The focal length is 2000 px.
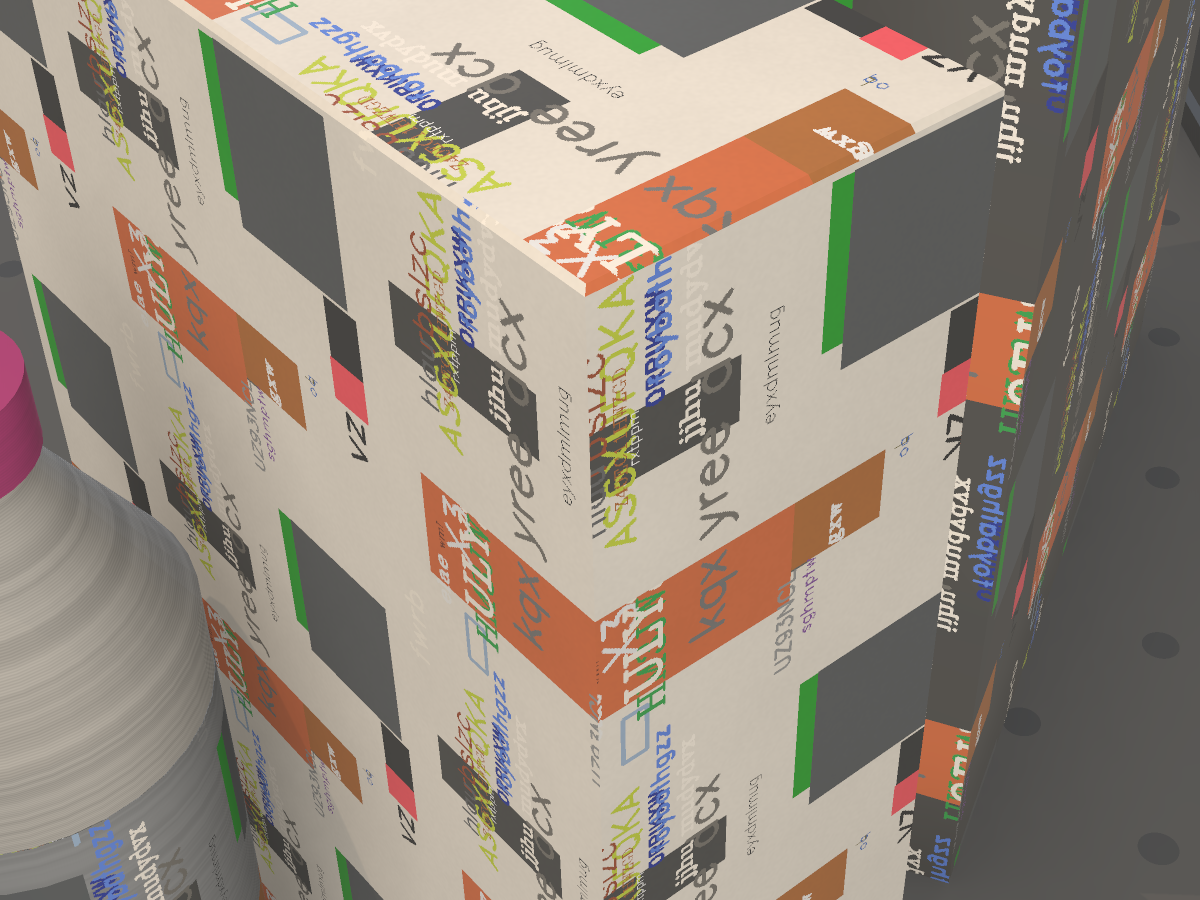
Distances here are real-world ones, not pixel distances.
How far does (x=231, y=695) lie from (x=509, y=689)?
0.11 m

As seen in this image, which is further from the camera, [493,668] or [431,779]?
[431,779]

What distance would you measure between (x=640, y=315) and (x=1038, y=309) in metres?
0.13

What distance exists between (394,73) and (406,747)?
10.7 centimetres

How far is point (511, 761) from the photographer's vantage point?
0.26 m

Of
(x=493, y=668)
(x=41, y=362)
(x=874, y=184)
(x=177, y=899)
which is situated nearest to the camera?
(x=874, y=184)

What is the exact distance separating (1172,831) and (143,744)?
0.714 ft

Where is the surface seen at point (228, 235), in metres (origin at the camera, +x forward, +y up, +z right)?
(0.260, 0.028, -0.048)

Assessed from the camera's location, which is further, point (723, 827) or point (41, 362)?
point (41, 362)

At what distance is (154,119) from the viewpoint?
26.3 cm

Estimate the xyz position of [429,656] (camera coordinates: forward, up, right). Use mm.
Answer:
(268, -28, -23)

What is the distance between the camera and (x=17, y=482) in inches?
10.95

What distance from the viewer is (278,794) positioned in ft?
1.16

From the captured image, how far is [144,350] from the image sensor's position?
0.31m

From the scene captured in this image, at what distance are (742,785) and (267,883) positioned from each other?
0.497 ft

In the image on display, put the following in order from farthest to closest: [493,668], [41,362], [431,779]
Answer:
1. [41,362]
2. [431,779]
3. [493,668]

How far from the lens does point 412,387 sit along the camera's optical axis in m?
0.23

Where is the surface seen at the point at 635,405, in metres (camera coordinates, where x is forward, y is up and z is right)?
(0.209, 0.005, 0.004)

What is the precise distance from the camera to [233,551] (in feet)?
1.03

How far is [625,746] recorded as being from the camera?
0.791 feet

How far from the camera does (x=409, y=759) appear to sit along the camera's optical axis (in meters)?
0.29

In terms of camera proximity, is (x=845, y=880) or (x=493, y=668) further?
(x=845, y=880)

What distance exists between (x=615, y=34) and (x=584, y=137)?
0.075ft
